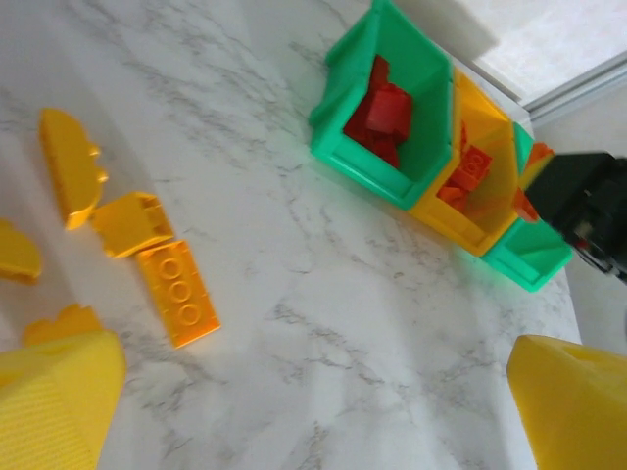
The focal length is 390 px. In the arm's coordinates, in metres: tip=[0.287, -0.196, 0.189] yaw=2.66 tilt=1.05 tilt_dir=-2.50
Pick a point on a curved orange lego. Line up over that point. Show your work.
Curved orange lego: at (76, 176)
Going straight down, the gripper lands at: (135, 369)
Offset right in the image ≈ -0.055 m
Offset up in the image ≈ 0.097 m
Image right, in the arm's axes = (cos(yaw), sin(yaw)) = (cos(2.66), sin(2.66)) = (-0.886, 0.463)
Image up, in the arm's axes = (-sin(yaw), cos(yaw)) = (-0.463, -0.886)
Move = offset right · image right + offset up · image up = -0.055 · (-0.886, 0.463) + 0.097 · (-0.463, -0.886) = (0.004, -0.111) m
Goal = tip + move = (0.287, -0.196) + (0.004, -0.111) = (0.291, -0.307) m
Length of the move = √(0.004² + (-0.111)²) = 0.111 m
Lined up before the move (within 0.02 m)? 0.111 ≥ 0.02, so no
